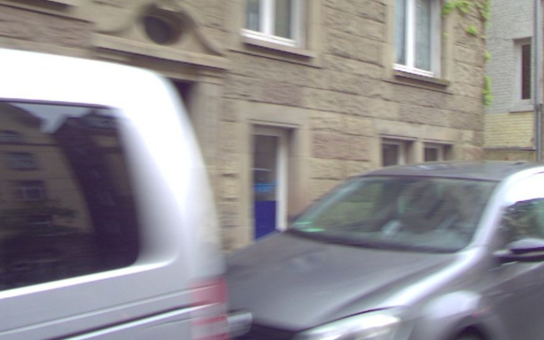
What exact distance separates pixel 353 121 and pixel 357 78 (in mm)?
643

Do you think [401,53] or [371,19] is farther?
[401,53]

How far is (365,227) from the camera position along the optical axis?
5.25 meters

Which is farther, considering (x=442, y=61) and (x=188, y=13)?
(x=442, y=61)

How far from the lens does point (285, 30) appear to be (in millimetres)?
9685

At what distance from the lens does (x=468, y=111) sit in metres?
12.4

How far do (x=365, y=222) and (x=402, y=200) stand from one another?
0.42 m

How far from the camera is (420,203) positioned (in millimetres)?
5218

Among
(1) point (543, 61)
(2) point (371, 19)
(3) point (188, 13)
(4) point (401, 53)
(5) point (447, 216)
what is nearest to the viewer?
(5) point (447, 216)

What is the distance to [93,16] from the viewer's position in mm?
6838

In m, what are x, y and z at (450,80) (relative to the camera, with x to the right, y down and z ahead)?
(3.26, -1.57, 11.75)

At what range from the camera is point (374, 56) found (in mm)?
10330

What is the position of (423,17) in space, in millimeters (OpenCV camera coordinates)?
(2798, -2720, 11859)

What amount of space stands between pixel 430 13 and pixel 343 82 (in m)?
3.32

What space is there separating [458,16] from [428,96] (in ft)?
6.17

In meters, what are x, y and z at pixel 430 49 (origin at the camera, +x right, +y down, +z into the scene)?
(2.95, -2.17, 11.99)

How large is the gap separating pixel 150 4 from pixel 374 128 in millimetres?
4453

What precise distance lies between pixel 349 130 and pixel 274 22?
2482 mm

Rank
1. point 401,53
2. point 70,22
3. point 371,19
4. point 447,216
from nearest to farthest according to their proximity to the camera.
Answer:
point 447,216
point 70,22
point 371,19
point 401,53

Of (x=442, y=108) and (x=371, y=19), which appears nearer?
(x=371, y=19)

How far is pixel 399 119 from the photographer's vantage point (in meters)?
10.8

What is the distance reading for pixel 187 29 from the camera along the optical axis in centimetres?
779

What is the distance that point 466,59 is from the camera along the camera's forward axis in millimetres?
12285
